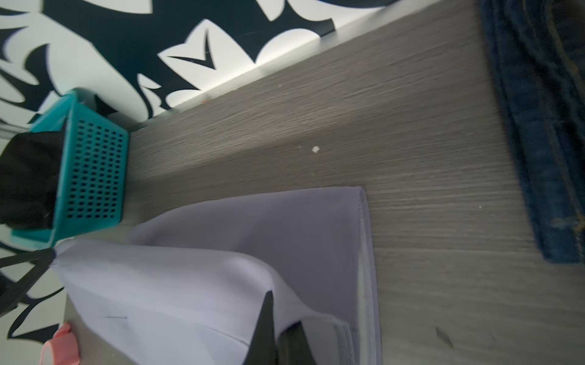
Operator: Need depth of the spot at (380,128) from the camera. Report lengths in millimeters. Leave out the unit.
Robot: 195
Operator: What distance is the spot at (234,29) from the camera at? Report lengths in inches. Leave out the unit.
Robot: 10.1
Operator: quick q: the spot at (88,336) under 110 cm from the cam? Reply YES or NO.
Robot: YES.
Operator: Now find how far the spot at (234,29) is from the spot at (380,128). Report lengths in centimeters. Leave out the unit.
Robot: 21.1
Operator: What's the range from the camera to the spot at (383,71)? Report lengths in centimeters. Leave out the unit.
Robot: 20.1
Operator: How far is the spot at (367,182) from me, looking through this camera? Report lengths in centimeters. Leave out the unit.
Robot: 19.4
